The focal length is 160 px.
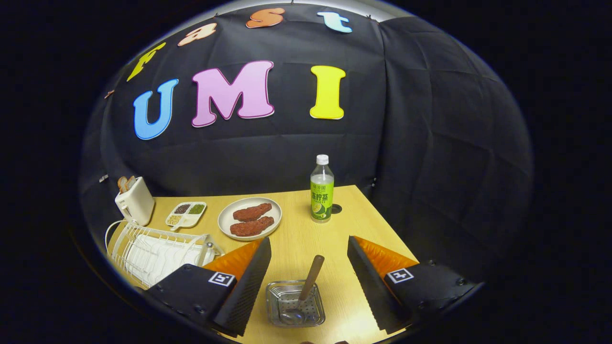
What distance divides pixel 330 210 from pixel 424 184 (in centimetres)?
54.8

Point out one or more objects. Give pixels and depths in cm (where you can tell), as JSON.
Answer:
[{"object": "divided white dish", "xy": [186, 214], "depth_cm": 40.3}, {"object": "toaster", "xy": [136, 203]}, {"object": "spoon", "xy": [310, 277], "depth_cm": 16.2}, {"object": "wooden table", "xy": [349, 205], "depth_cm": 49.9}, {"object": "round plate", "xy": [225, 220], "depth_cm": 40.8}, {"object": "green-labelled bottle", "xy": [322, 191], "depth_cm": 38.1}]

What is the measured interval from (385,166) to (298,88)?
652 mm

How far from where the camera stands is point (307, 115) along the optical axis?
1.990 feet

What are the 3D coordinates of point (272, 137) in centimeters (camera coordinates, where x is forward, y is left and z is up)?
(60.2, 15.0, 19.0)

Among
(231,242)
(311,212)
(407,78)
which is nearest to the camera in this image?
(231,242)

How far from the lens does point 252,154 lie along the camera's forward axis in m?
0.605

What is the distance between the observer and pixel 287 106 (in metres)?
0.566

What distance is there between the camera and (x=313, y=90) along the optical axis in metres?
0.564

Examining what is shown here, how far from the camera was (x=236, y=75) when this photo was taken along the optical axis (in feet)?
1.446

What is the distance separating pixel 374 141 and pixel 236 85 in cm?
73.5

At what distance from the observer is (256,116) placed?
547mm

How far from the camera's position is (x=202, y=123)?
48.5cm

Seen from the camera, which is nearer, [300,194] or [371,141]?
[300,194]

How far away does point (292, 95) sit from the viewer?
55.1cm

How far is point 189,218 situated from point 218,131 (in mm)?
391

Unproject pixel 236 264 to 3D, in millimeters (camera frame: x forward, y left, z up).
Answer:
(87, 53, -71)

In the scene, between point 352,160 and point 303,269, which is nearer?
point 303,269
